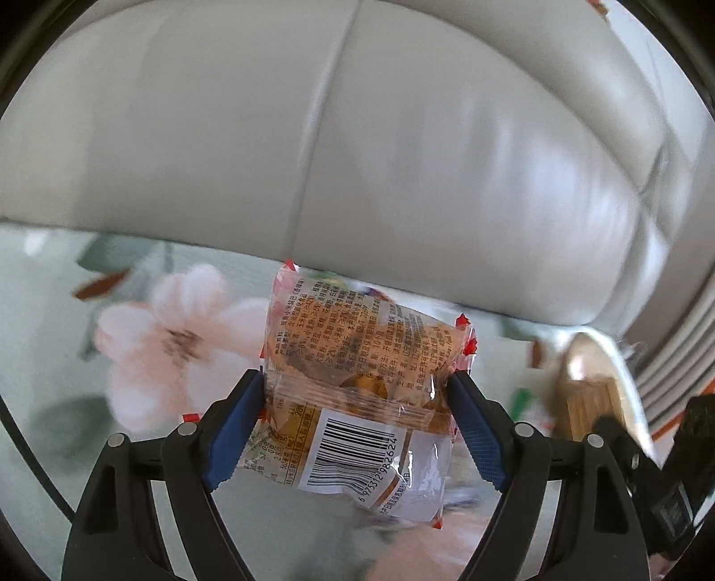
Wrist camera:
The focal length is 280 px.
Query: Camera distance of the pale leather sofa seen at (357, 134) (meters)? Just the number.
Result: 0.205
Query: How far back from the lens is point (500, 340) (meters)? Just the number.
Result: 0.359
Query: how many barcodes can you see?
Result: There is one barcode visible.
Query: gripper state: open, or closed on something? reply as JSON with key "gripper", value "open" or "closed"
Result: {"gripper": "closed"}
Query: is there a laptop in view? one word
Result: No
